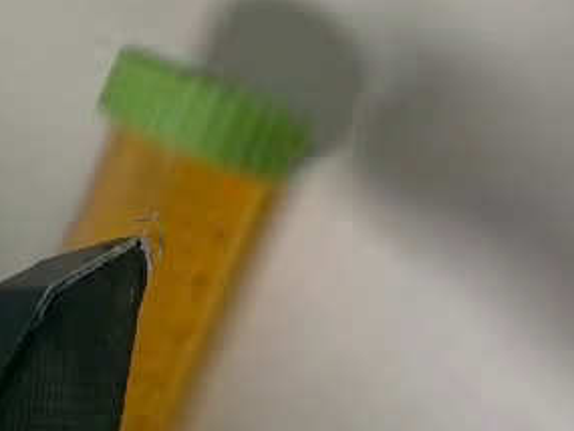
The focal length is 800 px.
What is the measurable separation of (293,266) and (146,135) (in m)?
0.036

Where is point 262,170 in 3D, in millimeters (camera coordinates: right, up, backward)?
(-4, 8, -134)

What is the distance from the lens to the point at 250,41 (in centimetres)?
15.6

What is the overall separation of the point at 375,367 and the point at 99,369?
0.067 m

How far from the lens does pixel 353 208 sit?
0.478 feet

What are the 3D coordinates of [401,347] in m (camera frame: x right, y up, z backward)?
(0.020, -0.023, -0.140)

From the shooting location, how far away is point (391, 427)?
139mm

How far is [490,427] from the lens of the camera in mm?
130

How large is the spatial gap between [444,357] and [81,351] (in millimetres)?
73

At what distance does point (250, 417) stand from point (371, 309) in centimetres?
3.1

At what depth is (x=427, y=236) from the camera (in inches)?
5.48

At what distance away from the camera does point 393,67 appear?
0.144 m

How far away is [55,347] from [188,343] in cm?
7.3

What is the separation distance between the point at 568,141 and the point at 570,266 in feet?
0.067

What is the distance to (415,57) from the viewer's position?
0.142m

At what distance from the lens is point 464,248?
136 millimetres

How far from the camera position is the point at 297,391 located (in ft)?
0.486

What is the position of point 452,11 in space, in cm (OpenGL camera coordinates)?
(2.9, 3.6, -14.0)
